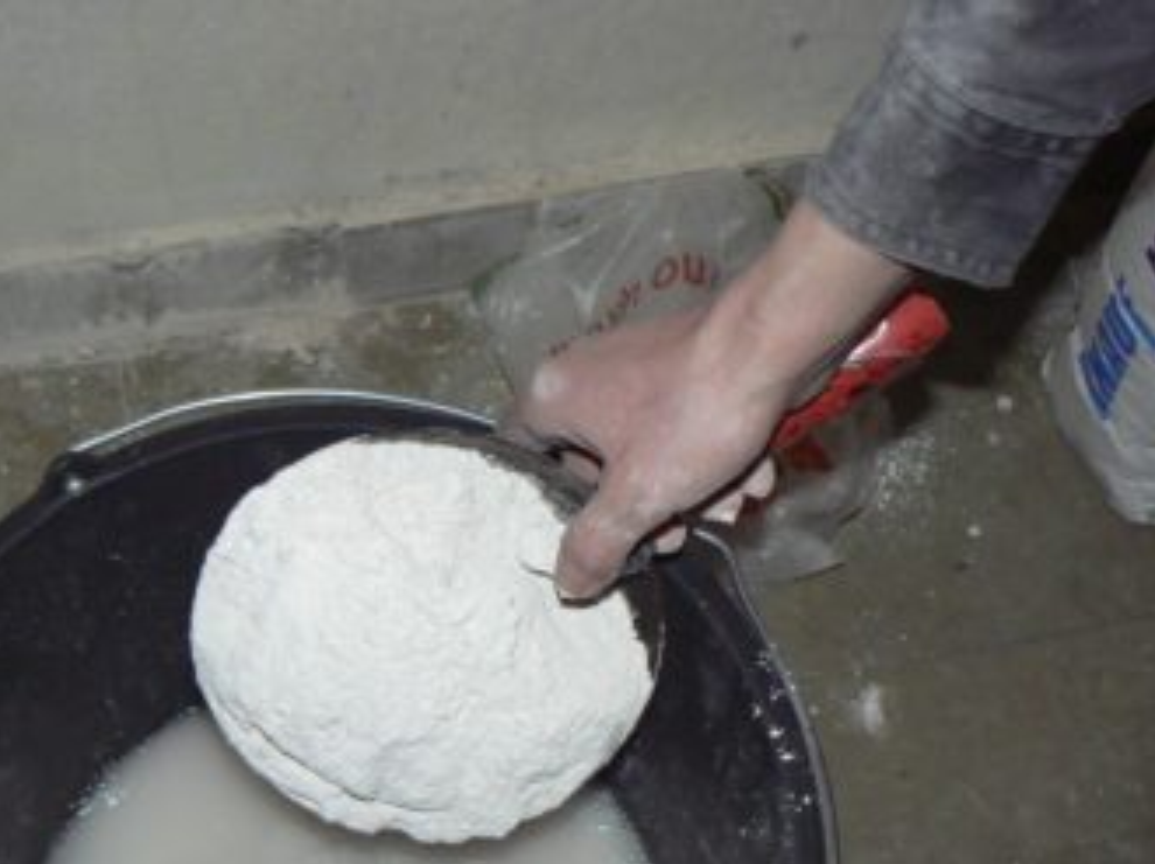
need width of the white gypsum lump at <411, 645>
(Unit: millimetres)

154

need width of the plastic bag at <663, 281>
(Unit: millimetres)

226

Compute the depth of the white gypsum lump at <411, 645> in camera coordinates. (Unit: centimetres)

92

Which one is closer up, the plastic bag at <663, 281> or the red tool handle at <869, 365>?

red tool handle

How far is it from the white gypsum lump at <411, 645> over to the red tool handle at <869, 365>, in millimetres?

207

